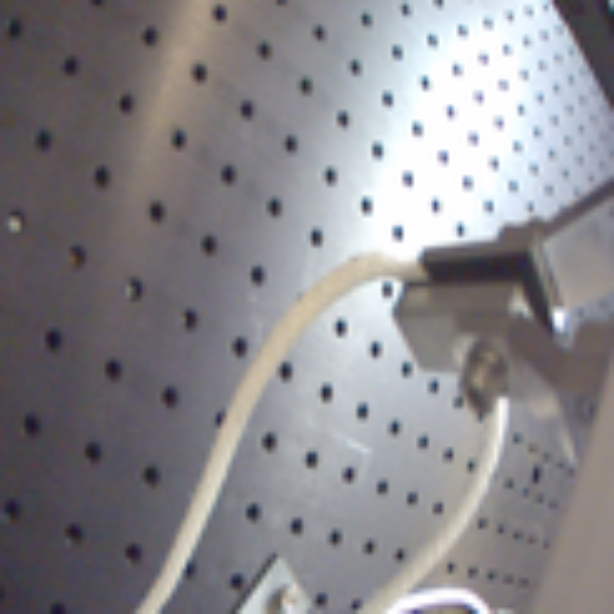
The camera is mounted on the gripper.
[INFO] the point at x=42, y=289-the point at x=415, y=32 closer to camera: The point at x=42, y=289
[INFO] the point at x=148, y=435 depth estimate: 7.6 inches
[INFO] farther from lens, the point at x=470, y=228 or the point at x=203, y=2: The point at x=470, y=228
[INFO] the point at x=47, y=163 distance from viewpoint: 6.7 inches
